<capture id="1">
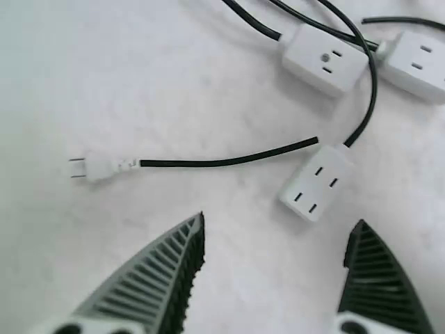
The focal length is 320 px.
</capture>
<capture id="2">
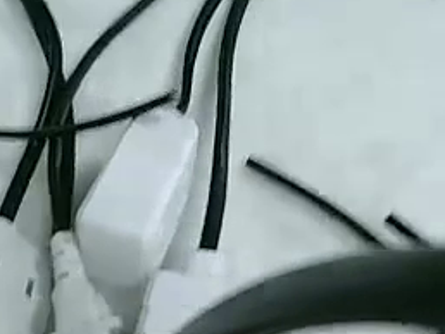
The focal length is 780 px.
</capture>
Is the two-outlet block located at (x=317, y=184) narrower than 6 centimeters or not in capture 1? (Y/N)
Y
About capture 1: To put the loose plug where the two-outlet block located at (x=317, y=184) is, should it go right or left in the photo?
Right
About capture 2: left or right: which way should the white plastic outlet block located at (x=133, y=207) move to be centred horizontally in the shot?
Right
